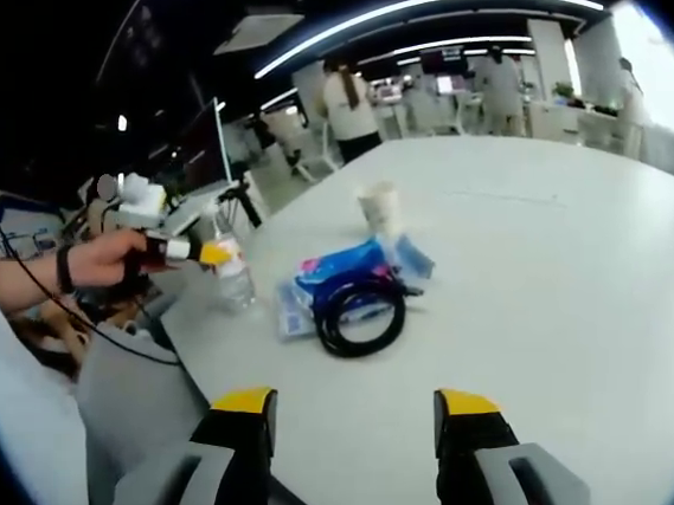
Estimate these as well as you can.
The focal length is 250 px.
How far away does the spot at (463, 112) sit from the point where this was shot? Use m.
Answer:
About 2.23 m
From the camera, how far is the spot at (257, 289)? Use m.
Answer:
About 0.43 m
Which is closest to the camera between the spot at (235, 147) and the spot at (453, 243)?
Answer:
The spot at (453, 243)
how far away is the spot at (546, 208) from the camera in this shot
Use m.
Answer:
About 0.34 m
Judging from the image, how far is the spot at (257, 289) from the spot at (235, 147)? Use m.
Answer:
About 4.71 m
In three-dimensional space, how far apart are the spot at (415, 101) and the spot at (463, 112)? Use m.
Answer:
About 1.06 m
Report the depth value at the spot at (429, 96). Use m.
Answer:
About 2.87 m
